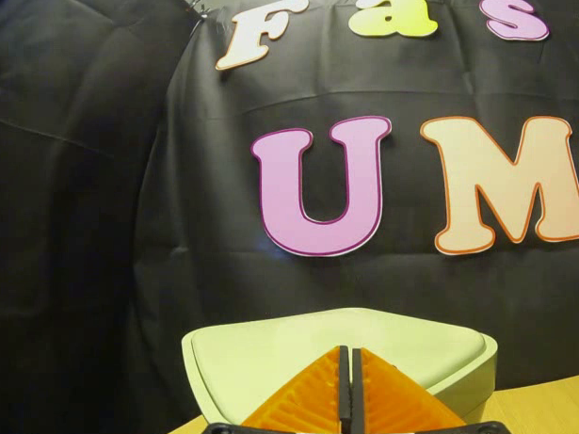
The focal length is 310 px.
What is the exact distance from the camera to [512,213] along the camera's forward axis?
43.1 cm

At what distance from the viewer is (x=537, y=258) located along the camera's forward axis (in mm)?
401

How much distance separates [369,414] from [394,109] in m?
0.588

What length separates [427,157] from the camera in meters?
0.505

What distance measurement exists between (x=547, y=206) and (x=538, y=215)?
0.030 m

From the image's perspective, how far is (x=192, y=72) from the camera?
28.16 inches

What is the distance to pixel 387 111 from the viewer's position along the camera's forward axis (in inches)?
21.26

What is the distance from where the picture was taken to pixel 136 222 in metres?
0.700

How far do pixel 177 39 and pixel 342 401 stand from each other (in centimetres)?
100.5

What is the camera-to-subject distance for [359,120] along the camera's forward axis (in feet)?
1.812

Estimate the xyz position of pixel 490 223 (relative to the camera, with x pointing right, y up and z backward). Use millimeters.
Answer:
(360, -14, -448)

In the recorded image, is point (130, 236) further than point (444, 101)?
Yes

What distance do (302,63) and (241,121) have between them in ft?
0.698

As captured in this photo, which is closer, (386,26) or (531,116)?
(531,116)

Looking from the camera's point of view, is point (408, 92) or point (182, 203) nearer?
point (408, 92)

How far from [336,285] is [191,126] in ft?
1.770

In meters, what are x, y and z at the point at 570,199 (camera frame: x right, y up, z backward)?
(0.525, 0.042, -0.380)

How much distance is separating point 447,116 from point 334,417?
1.965 feet

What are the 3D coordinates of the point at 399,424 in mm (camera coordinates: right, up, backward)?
(32, -80, -72)

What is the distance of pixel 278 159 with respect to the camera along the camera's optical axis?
60.3 centimetres

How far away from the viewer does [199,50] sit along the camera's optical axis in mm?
731
